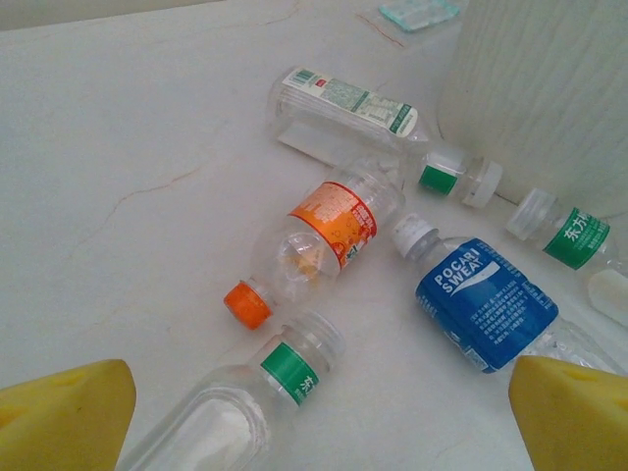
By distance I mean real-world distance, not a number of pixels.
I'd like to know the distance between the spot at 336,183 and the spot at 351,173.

Straight line: 0.6 inches.

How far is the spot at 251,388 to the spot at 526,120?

Best guess: 10.8 inches.

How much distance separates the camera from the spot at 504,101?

The spot at 504,101 sits about 11.7 inches away.

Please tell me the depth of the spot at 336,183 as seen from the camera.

Around 11.0 inches.

